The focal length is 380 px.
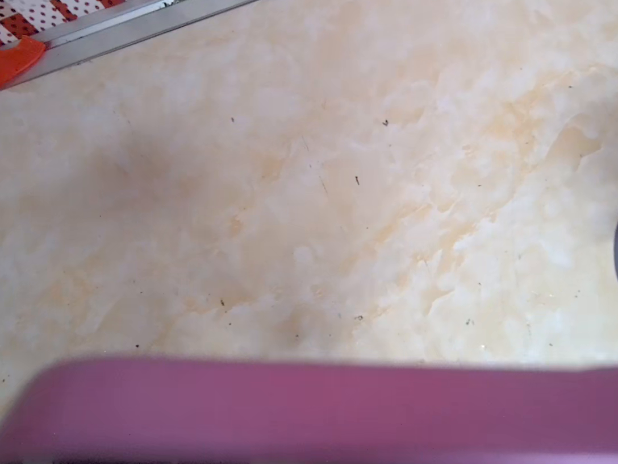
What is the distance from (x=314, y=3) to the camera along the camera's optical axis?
0.32 meters

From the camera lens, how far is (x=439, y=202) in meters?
0.27

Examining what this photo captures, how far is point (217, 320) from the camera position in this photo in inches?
11.66

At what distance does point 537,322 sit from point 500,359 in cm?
3.6

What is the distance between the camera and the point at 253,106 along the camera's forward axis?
0.32m

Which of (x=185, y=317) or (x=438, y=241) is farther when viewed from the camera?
(x=185, y=317)

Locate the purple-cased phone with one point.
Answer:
(393, 423)

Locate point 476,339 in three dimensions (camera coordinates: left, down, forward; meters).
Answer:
(-0.118, 0.070, 0.252)

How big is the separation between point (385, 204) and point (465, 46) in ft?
0.45

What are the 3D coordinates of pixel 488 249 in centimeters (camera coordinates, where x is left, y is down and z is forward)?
(-13.1, 1.2, 25.9)

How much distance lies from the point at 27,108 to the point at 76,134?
48mm

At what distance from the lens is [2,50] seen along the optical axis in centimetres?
39.4

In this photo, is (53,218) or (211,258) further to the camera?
(53,218)

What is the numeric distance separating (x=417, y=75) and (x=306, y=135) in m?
0.10

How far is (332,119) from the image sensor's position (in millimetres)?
302

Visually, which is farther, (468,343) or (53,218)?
(53,218)

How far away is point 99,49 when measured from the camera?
37.2cm

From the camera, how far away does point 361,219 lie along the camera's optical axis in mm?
284
